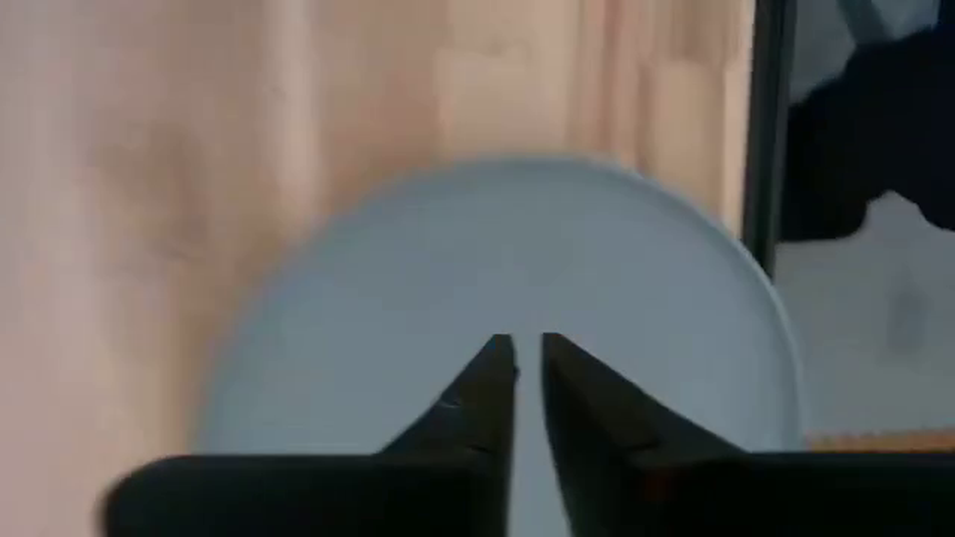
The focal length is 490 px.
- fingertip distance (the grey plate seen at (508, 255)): 10 centimetres
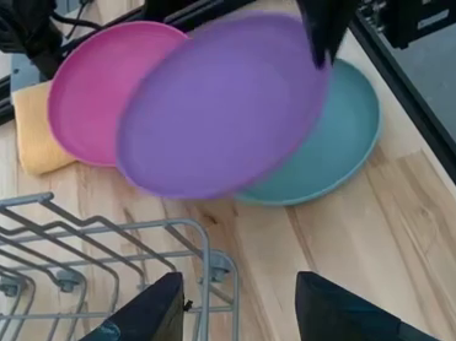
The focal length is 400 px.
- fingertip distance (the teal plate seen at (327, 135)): 33 centimetres
